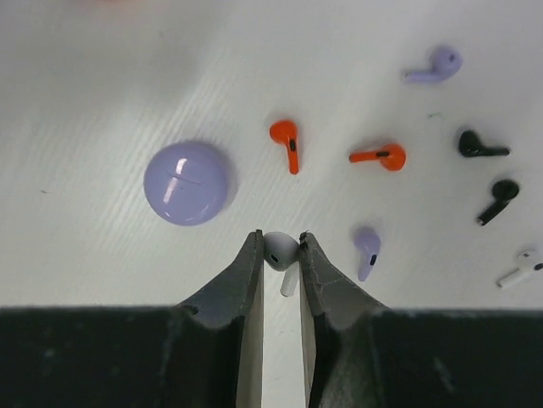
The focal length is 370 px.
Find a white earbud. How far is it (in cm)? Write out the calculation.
Location: (529, 262)
Edge pixels: (498, 280), (539, 256)
Apparent size = √((539 − 498)² + (280 − 256)²) = 48 px
True size ≈ 3.1 cm
Depth = focal length × true size / apparent size = 370 × 3.1 / 48 = 23.9 cm
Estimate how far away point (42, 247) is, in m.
0.23
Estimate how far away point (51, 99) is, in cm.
21.6
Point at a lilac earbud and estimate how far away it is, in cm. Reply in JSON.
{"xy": [446, 62], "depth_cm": 20.4}
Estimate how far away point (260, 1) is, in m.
0.21
